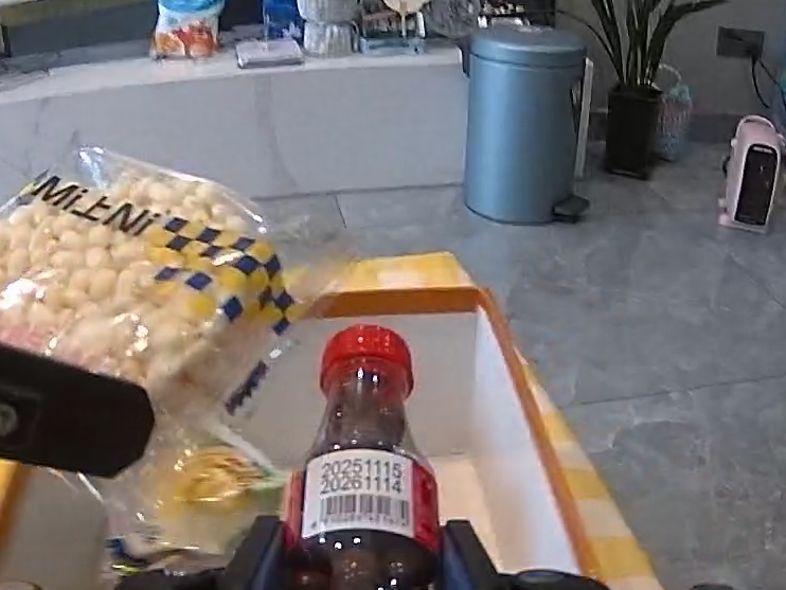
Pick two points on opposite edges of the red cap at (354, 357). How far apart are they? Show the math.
Physical size ≈ 2.0 cm
Edge pixels: (322, 356), (410, 360)
Apparent size = √((410 - 322)² + (360 - 356)²) = 88 px
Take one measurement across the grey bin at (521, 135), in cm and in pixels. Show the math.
Physical size ≈ 22.6 cm
Edge pixels: (469, 123), (576, 126)
Apparent size = √((576 - 469)² + (126 - 123)²) = 107 px
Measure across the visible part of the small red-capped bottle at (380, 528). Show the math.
Physical size ≈ 2.4 cm
Edge pixels: (289, 530), (439, 528)
Apparent size = √((439 - 289)² + (530 - 528)²) = 150 px
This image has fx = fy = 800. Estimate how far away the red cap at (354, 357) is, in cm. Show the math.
Distance = focal length × physical size / apparent size = 800 × 2.0 / 88 = 18.2 cm
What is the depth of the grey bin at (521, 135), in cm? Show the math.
Distance = focal length × physical size / apparent size = 800 × 22.6 / 107 = 169.0 cm
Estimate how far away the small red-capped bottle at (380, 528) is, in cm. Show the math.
Distance = focal length × physical size / apparent size = 800 × 2.4 / 150 = 12.8 cm
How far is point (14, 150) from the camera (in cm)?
160.5
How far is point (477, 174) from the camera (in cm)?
167.6
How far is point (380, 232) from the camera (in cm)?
163.6
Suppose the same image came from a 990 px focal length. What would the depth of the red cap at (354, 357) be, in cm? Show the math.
Distance = focal length × physical size / apparent size = 990 × 2.0 / 88 = 22.5 cm
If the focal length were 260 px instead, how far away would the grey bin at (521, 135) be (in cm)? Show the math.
Distance = focal length × physical size / apparent size = 260 × 22.6 / 107 = 54.9 cm
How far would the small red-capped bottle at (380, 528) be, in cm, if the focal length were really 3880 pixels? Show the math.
Distance = focal length × physical size / apparent size = 3880 × 2.4 / 150 = 62.1 cm
